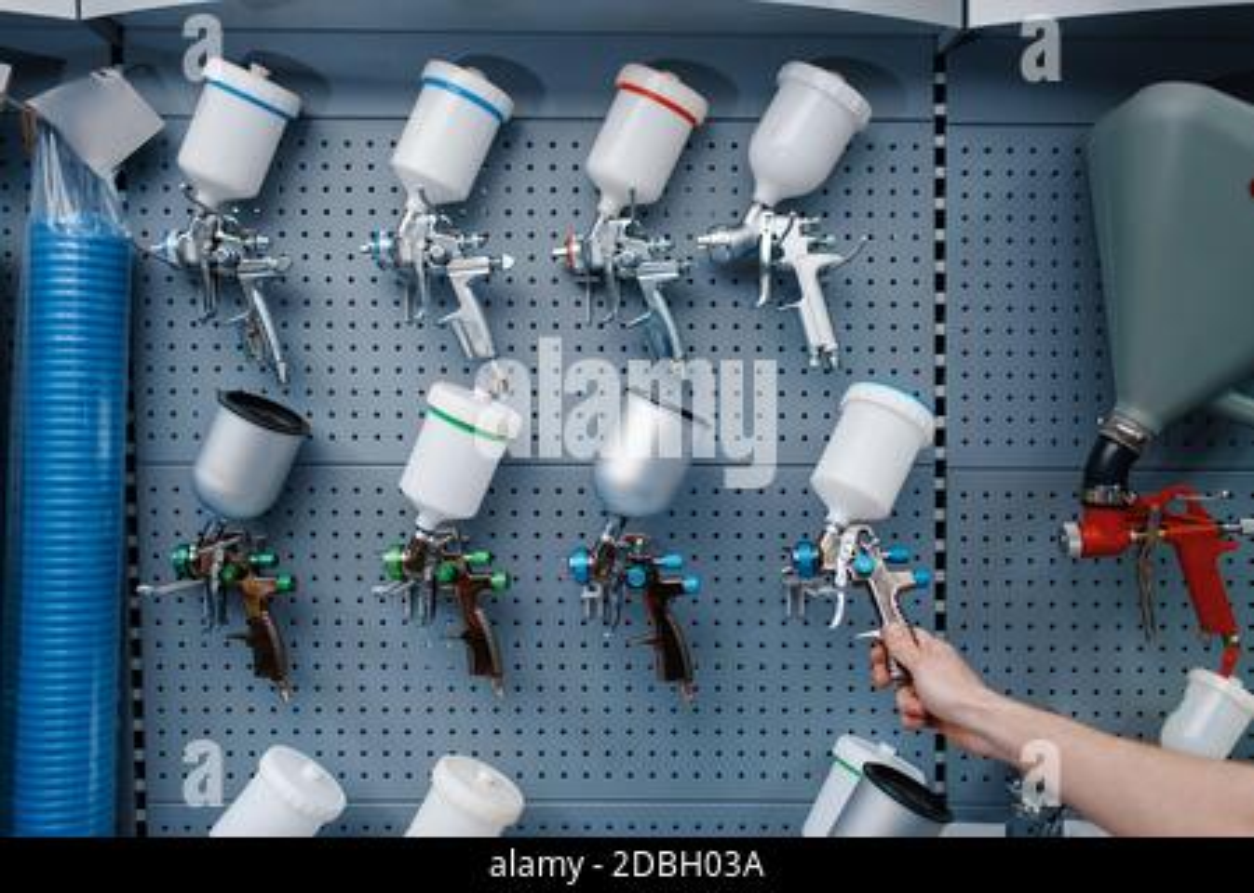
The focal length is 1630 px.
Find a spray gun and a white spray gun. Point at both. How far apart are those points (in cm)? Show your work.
Spray gun: pixel (224, 179), depth ≈ 165.8 cm
White spray gun: pixel (442, 182), depth ≈ 165.4 cm
Difference in the image plane ≈ 22.2 cm
Depth difference = 165.8 - 165.4 = 0.4 cm
Total distance = sqrt(difference in the image plane^2 + depth difference^2) = sqrt(22.2^2 + 0.4^2) = 22.2 cm
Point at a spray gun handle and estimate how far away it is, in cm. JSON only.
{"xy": [1202, 567], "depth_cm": 167.5}
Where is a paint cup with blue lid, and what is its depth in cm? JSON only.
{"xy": [235, 132], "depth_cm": 165.1}
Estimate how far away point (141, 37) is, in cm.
170.5
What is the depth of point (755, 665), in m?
1.773
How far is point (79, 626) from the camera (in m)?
1.663
